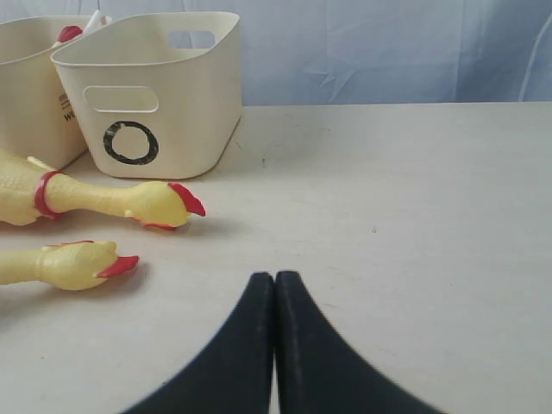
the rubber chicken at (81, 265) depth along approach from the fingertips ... 0.20 m
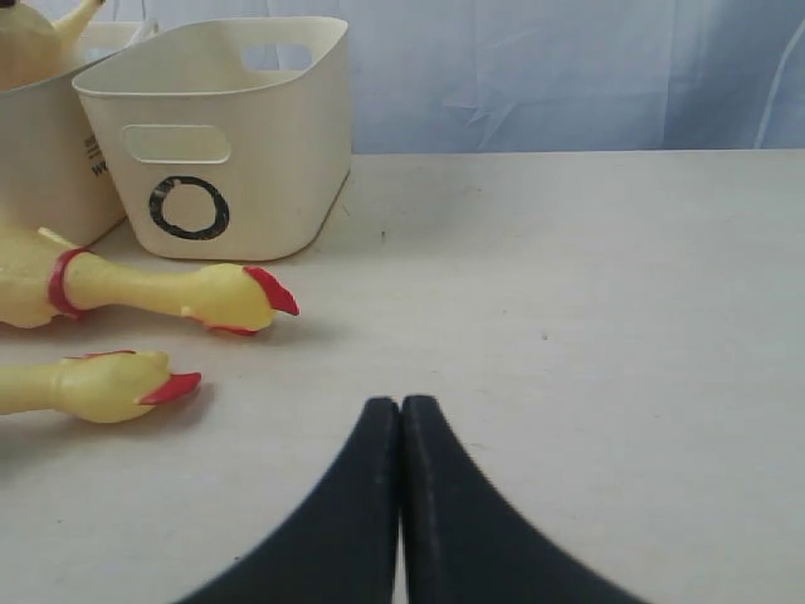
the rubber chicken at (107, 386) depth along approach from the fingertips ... 0.20 m
